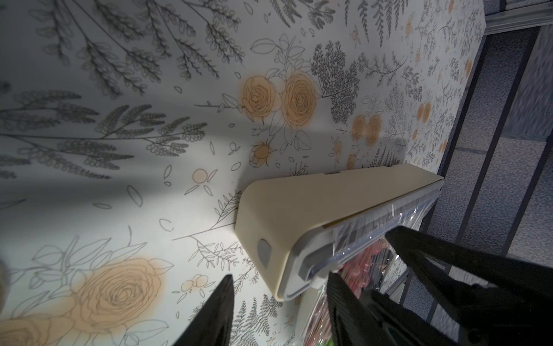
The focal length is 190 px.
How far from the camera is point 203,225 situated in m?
0.136

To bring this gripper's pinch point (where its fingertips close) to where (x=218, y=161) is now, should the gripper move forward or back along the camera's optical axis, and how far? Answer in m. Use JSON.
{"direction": "forward", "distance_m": 0.037}

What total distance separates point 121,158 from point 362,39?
0.747ft

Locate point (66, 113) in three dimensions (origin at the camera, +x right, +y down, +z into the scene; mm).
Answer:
(-91, -23, 83)

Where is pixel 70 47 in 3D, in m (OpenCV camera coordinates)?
(-0.085, -0.047, 0.079)

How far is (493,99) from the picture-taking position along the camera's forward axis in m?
0.555

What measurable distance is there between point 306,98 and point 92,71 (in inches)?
5.39

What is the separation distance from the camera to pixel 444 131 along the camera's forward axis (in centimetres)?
52.2

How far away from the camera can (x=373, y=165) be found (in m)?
0.289

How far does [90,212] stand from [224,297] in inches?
3.11

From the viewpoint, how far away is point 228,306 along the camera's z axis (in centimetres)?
8.4

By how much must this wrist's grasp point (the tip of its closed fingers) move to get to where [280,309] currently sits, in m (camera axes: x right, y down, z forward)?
(0.002, 0.098, 0.129)

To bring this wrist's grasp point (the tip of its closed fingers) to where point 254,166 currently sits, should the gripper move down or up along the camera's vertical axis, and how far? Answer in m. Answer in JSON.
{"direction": "up", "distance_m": 0.055}

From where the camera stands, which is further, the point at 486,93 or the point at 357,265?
the point at 486,93

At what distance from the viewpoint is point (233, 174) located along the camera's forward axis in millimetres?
141

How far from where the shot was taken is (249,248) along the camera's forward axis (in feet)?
0.451

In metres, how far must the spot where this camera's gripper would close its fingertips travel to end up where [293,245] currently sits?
0.019

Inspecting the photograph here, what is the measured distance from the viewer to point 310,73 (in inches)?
6.49

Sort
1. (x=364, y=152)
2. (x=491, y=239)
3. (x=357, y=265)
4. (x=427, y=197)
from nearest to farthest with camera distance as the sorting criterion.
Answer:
(x=357, y=265)
(x=364, y=152)
(x=427, y=197)
(x=491, y=239)

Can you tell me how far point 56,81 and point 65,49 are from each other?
0.50 inches

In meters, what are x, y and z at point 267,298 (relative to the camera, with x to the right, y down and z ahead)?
(-0.013, 0.124, 0.203)

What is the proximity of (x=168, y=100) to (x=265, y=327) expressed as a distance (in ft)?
0.755

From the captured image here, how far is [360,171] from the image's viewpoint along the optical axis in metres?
0.249

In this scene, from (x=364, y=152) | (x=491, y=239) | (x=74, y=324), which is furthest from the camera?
(x=491, y=239)

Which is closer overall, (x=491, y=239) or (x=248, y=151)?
(x=248, y=151)

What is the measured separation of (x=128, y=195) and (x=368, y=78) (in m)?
0.246

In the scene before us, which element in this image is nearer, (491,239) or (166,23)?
(166,23)
